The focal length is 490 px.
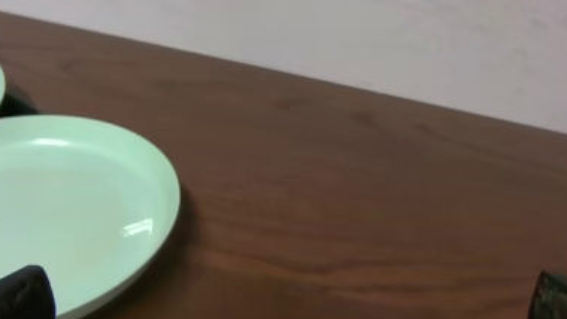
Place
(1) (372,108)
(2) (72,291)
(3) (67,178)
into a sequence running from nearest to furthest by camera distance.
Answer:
(2) (72,291)
(3) (67,178)
(1) (372,108)

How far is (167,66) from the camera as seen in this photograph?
1.824ft

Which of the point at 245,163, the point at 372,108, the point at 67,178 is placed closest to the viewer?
the point at 67,178

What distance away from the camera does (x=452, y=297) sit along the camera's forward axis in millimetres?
341

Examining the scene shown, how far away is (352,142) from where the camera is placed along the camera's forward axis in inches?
19.35

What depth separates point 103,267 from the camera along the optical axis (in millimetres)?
273

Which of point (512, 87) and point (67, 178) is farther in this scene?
point (512, 87)

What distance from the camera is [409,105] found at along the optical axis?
1.945ft

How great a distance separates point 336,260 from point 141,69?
0.324m

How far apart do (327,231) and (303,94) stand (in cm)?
22.9

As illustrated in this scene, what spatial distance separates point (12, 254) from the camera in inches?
10.87

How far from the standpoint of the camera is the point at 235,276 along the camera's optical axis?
1.054 feet

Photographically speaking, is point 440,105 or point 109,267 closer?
point 109,267

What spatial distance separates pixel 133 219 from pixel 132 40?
0.361 metres

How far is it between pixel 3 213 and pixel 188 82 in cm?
27.3

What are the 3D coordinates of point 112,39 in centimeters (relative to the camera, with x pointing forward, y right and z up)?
(59.0, -21.1, 14.9)

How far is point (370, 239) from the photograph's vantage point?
375 millimetres

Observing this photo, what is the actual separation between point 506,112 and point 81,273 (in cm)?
54.2

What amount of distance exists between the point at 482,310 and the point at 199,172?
9.33 inches

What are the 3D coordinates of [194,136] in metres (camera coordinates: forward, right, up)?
(0.448, -0.082, 0.022)

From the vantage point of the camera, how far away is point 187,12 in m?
0.579

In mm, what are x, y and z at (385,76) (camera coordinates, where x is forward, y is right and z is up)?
(604, 128, 104)
